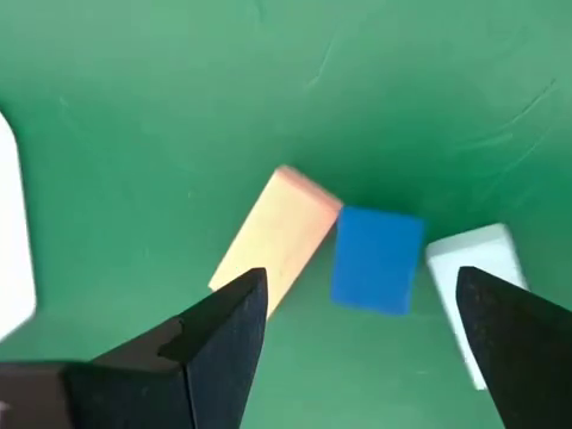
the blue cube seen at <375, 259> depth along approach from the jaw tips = 1 inch.
